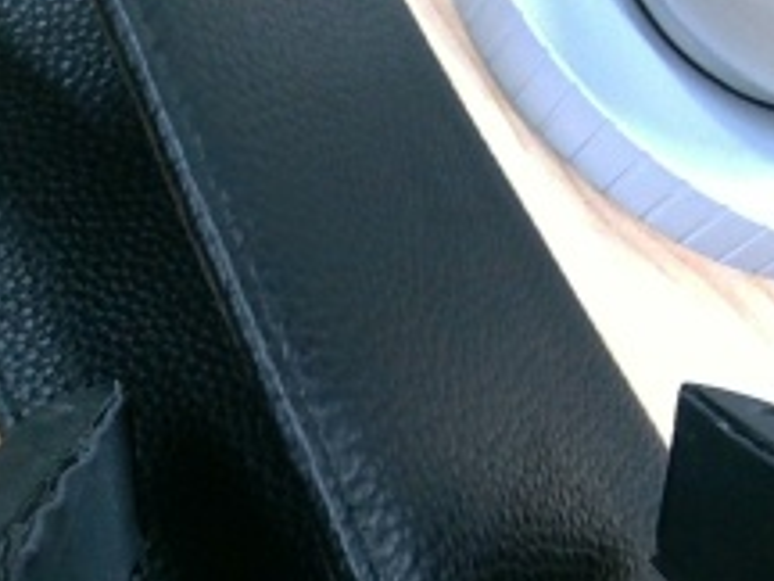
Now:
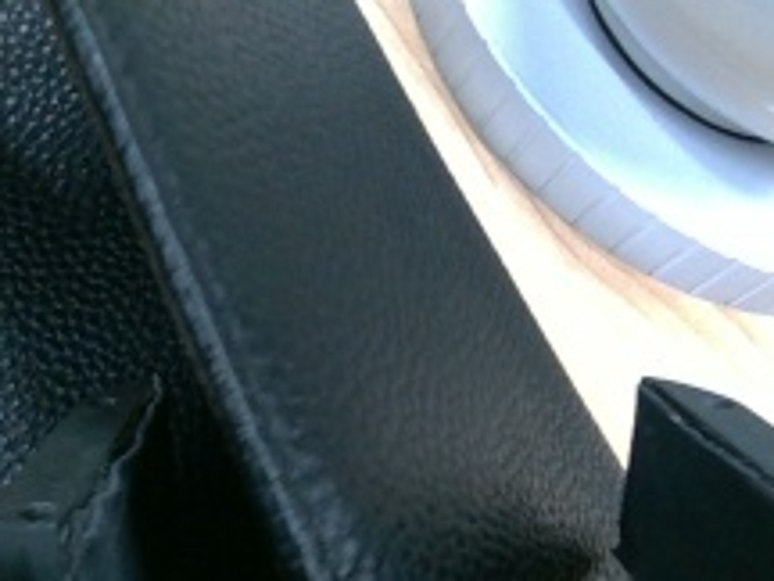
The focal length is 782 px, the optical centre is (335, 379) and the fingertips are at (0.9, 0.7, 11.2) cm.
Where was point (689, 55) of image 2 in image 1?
[721, 21]
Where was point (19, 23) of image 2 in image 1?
out of view
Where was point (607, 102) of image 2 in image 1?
[640, 71]
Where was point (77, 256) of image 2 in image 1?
[129, 210]
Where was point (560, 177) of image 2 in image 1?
[592, 144]
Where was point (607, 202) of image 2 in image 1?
[638, 169]
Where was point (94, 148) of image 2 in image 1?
[135, 111]
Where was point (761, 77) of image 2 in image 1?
out of view
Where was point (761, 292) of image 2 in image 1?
out of view
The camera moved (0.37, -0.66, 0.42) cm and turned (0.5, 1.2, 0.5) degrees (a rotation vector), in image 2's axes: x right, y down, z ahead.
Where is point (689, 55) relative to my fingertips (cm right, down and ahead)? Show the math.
Match in image 1: (721, 21)
Lens distortion: small
Without the rotation = (721, 21) rotated by (-0.5, -1.2, -0.5) degrees = (696, 30)
Parallax in y = 30 - 55 = -25 px
Pixels from centre = 30 - 379 = -349 px
Depth = (focal length · move down - pixels from centre · move ahead) / parallax = (782 · (-0.66) - (-349) · 0.42) / (-25) = (-516.12 - (-146.58)) / (-25) = -369.54 / (-25) = 14.8 cm
Right of the camera = (x - centre x) · depth / focal length = (689 - 335) · 14.8 / 782 = 6.7 cm
Down from the camera = (y - centre y) · depth / focal length = (55 - 379) · 14.8 / 782 = -6.1 cm
From the fingertips = (right, down, depth) - fingertips = (6.7, -6.1, 14.8) - (0.9, 0.7, 11.2) = (5.8, -6.8, 3.6) cm
Between the fingers? no
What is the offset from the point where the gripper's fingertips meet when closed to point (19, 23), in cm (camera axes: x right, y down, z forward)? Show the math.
Match in image 1: out of view, so can't triangulate
Depth ≈ 13.6 cm
Right of the camera = (x - centre x) · depth / focal length = (19 - 335) · 13.6 / 782 = -5.5 cm
Down from the camera = (y - centre y) · depth / focal length = (23 - 379) · 13.6 / 782 = -6.2 cm
From the fingertips = (right, down, depth) - fingertips = (-5.5, -6.2, 13.6) - (0.9, 0.7, 11.2) = (-6.4, -6.9, 2.4) cm
Between the fingers? no
